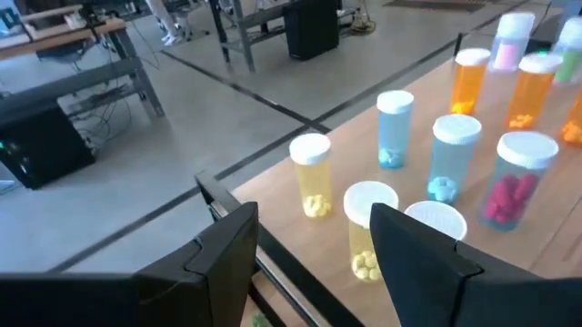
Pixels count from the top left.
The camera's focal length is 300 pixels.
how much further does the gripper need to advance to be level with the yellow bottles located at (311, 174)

Looks like 8.9 centimeters.

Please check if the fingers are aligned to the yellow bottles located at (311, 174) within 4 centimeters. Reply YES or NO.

YES

